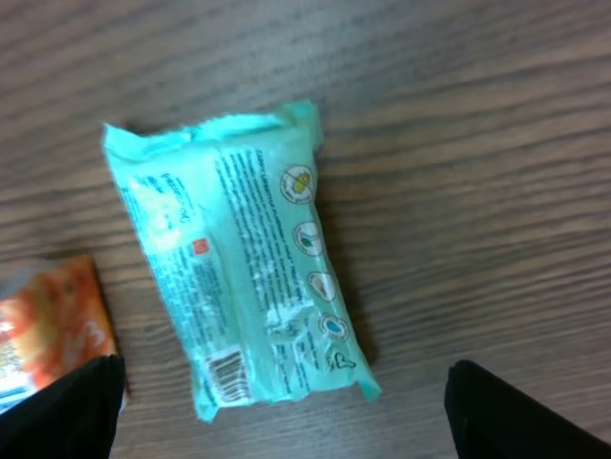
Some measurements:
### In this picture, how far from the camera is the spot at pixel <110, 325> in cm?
approx. 18.1 cm

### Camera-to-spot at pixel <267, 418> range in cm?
approx. 19.3 cm

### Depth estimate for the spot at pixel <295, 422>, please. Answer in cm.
approx. 19.4 cm

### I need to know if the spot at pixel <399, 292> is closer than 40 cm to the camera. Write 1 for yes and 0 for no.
1

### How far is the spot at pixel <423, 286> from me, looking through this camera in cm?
approx. 17.7 cm

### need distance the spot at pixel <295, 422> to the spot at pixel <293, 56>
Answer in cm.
approx. 16.0 cm

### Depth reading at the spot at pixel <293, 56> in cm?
approx. 15.5 cm

